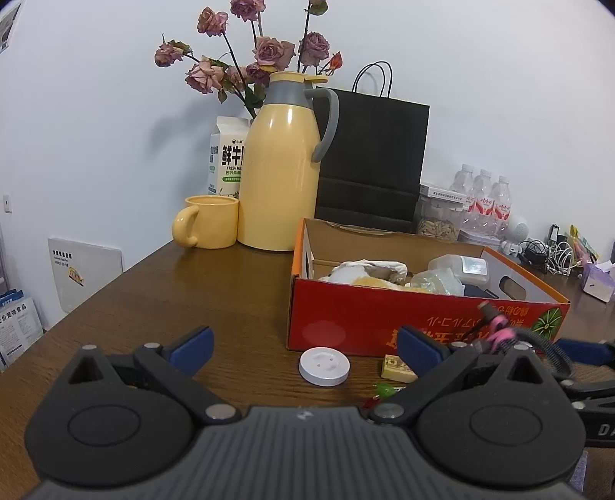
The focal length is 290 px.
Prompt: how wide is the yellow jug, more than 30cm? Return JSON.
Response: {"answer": false}

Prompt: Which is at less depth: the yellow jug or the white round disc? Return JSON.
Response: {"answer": "white round disc"}

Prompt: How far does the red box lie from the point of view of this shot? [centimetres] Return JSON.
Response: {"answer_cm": 22.9}

